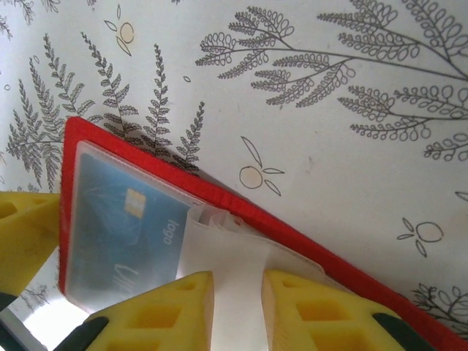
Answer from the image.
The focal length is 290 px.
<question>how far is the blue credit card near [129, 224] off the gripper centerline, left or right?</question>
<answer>Left: 4.4 centimetres</answer>
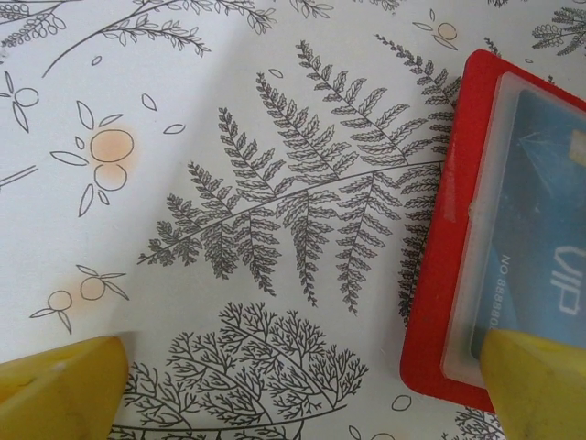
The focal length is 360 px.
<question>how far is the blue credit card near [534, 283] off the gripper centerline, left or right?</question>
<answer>Right: 6.7 centimetres</answer>
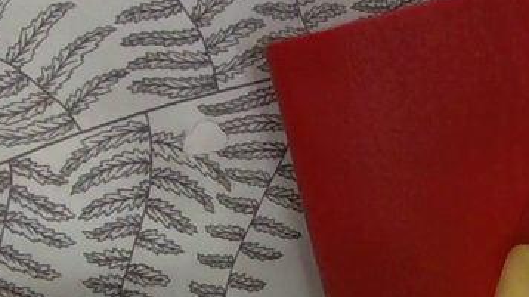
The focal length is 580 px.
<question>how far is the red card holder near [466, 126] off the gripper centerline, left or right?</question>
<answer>Right: 4.0 centimetres</answer>
